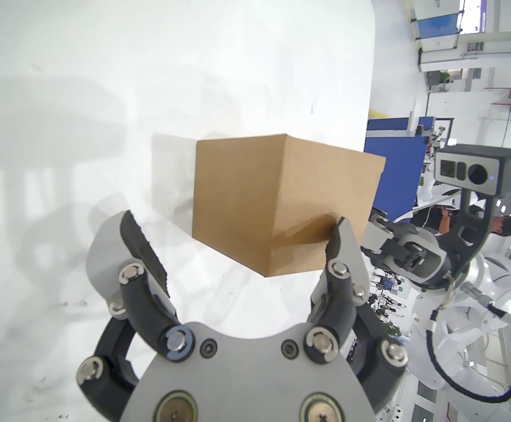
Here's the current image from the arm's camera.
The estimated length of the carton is 5.4 inches.
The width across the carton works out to 3.1 inches.
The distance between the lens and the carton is 4.1 inches.
